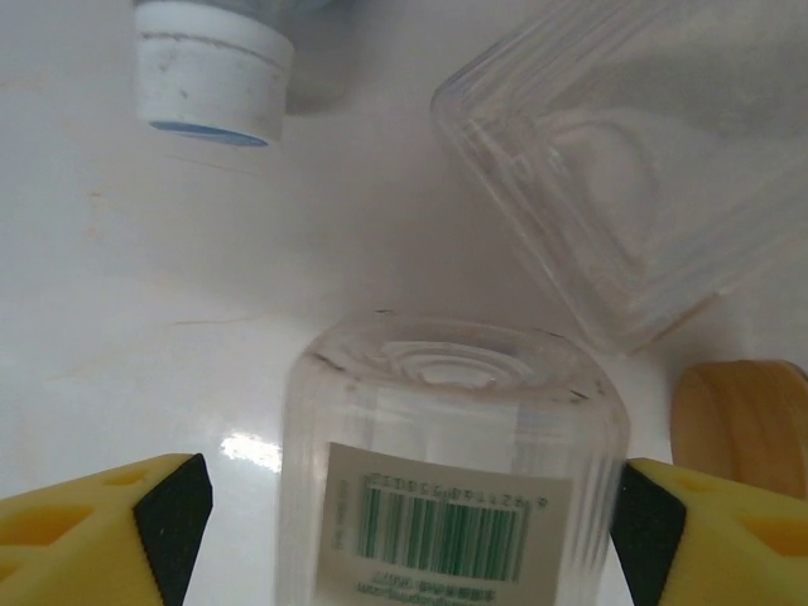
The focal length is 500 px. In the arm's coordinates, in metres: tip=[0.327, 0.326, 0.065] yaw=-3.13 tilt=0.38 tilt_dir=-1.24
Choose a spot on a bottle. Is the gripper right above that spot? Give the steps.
Bottle: pixel (215, 57)
Spot straight below the gripper: (408, 480)
Offset right in the image ≈ -0.037 m
Offset up in the image ≈ 0.079 m
Image right, in the arm's axes = (cos(yaw), sin(yaw)) = (cos(-3.13), sin(-3.13)) = (-1.000, -0.012)
Image up, in the arm's axes = (-sin(yaw), cos(yaw)) = (0.012, -1.000)
Move = offset right × image right + offset up × image up = -0.037 × (-1.000, -0.012) + 0.079 × (0.012, -1.000) = (0.038, -0.079) m
Target = tip + move = (0.327, 0.326) + (0.038, -0.079) = (0.365, 0.247) m
Distance to move = √(0.038² + (-0.079)²) = 0.088 m
Lined up (within 0.02 m)? 0.088 ≥ 0.02, so no
